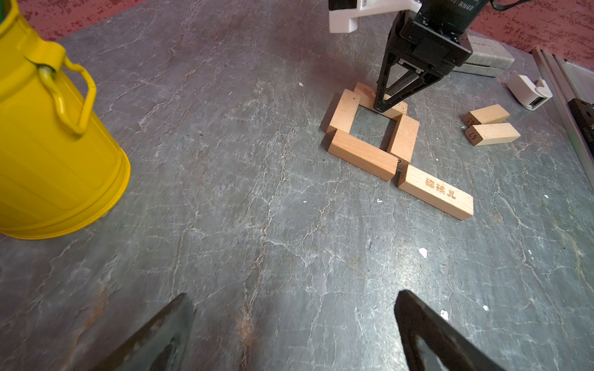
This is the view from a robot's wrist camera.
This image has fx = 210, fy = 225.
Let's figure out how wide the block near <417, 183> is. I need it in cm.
2.8cm
